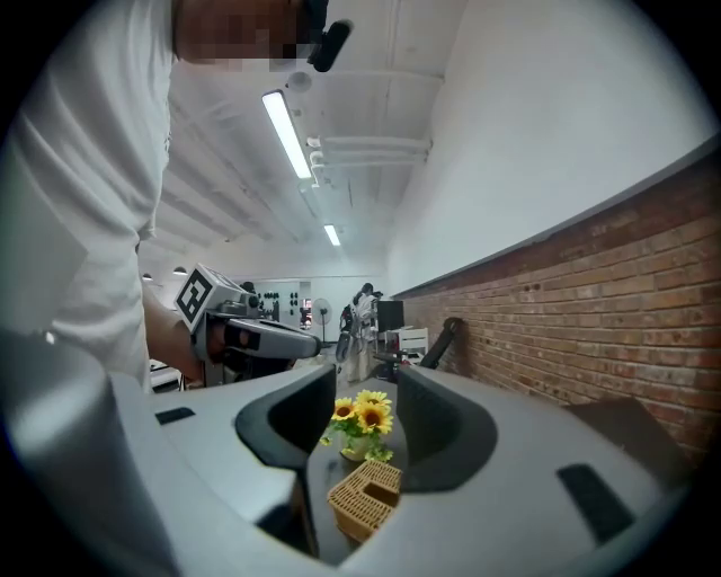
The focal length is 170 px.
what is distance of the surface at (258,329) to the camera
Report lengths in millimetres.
The surface at (258,329) sits about 167 millimetres away.
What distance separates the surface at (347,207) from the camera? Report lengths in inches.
The camera is 134.4 inches from the surface at (347,207).
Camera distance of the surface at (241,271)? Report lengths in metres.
It's roughly 4.522 metres from the lens.
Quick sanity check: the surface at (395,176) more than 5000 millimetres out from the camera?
No
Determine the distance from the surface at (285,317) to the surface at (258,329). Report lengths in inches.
That's roughly 209.7 inches.
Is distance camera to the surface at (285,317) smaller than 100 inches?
No
